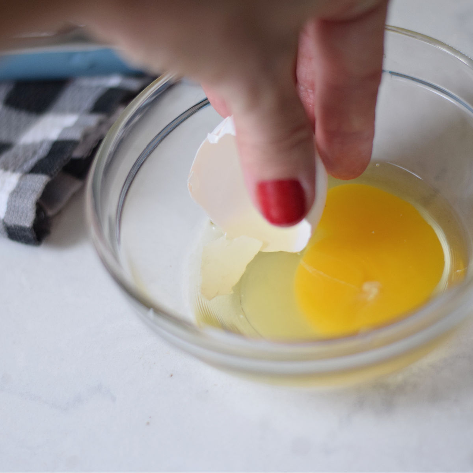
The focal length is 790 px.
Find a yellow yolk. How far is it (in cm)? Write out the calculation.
Pixel: (366, 262)
Endpoints: (314, 327), (412, 205)
Size in pixels = √((412 - 314)² + (327 - 205)²) = 156 px
True size ≈ 4.5 cm
Distance from the camera = focal length × true size / size in pixels = 790 × 4.5 / 156 = 22.8 cm
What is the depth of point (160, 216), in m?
0.238
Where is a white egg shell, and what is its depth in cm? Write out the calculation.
Pixel: (234, 196)
Endpoints: (194, 158), (305, 244)
Size in pixels = √((305 - 194)² + (244 - 158)²) = 140 px
True size ≈ 4.0 cm
Distance from the camera = focal length × true size / size in pixels = 790 × 4.0 / 140 = 22.6 cm
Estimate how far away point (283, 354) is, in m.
0.173
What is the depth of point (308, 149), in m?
0.183
